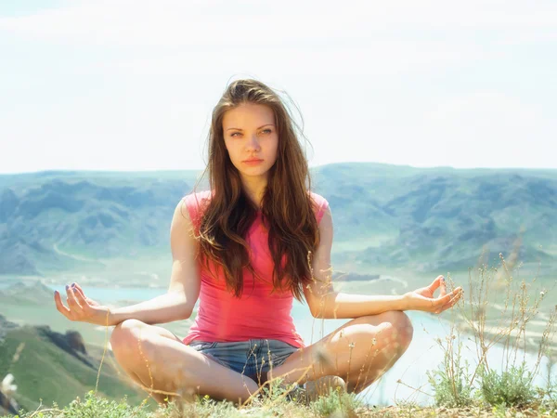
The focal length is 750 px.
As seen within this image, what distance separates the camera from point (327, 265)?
4.34m

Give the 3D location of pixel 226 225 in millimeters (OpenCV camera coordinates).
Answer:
(-299, 94, 4340)

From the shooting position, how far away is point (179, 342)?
3912 mm

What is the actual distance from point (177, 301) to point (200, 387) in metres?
0.50

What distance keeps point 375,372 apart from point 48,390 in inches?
301

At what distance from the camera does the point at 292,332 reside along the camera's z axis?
14.3ft

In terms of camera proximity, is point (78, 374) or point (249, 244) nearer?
point (249, 244)

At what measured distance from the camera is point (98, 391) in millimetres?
3875

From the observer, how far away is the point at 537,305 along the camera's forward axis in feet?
12.9

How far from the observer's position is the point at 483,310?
156 inches

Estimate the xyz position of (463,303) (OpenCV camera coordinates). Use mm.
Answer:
(992, 505, 4004)

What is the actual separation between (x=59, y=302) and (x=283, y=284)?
1.27 metres

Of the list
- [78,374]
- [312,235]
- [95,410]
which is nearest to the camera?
[95,410]

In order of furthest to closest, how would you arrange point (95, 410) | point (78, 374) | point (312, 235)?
point (78, 374) > point (312, 235) > point (95, 410)

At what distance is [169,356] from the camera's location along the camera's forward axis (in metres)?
3.81

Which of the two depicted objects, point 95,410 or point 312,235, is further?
point 312,235

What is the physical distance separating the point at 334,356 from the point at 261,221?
3.02 feet

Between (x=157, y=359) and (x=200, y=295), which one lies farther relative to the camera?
(x=200, y=295)

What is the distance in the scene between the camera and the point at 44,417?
13.0 feet

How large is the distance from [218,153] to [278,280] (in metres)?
0.84

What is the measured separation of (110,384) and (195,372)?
4.27 feet

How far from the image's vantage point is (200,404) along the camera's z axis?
3.71 metres

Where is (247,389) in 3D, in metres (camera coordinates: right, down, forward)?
(-0.16, 0.92, 3.83)
